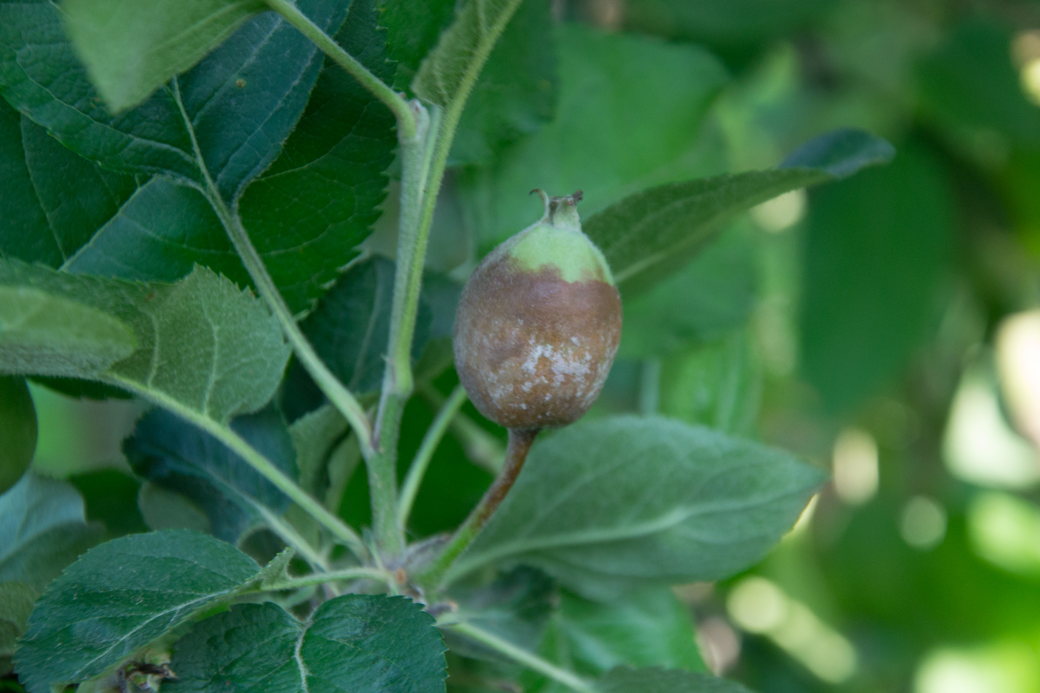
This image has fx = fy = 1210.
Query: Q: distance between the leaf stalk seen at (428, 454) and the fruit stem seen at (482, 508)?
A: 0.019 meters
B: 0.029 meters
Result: A
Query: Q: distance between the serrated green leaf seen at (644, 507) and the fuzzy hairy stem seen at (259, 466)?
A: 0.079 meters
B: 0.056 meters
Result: B
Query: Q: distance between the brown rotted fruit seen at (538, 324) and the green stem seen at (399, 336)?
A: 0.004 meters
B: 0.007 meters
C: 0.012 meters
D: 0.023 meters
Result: D
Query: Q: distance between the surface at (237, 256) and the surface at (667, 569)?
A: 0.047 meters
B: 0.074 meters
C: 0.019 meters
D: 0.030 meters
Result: B
